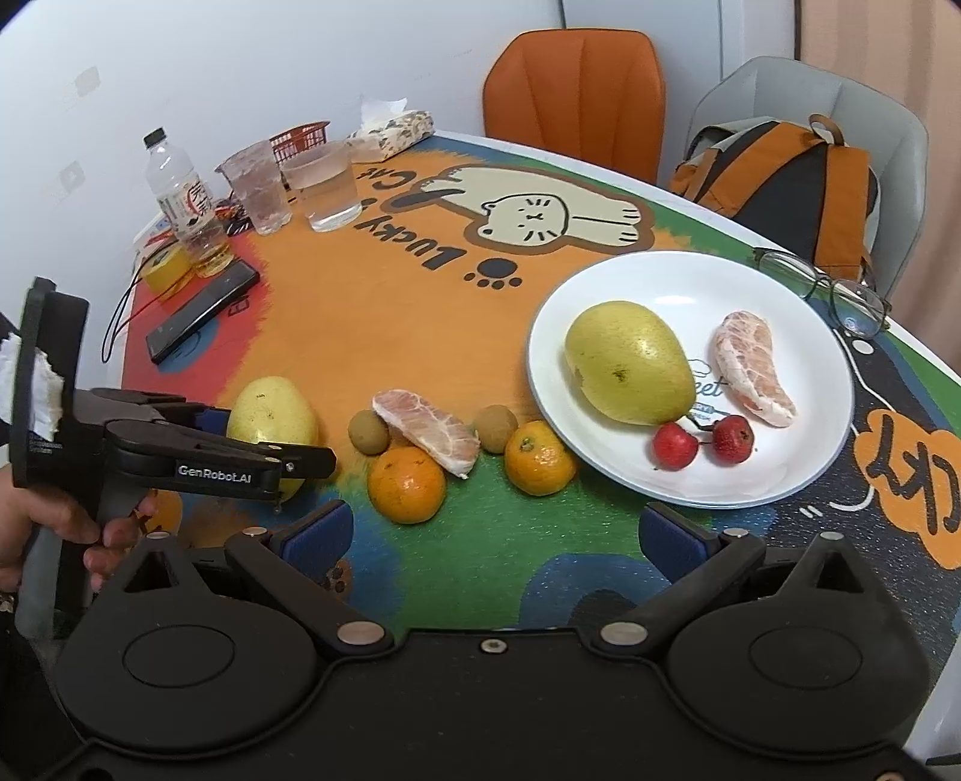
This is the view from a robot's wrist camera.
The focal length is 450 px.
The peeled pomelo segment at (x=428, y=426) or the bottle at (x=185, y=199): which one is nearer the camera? The peeled pomelo segment is in front.
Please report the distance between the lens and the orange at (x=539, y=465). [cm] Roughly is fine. Close to 22cm.
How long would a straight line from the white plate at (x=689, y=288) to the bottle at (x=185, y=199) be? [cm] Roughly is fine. My estimate is 57cm.
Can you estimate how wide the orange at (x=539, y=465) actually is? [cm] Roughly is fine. It measures about 3cm.
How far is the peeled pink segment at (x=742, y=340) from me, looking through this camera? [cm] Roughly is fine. Around 26cm.
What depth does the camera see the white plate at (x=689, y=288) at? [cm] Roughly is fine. 30cm from the camera.
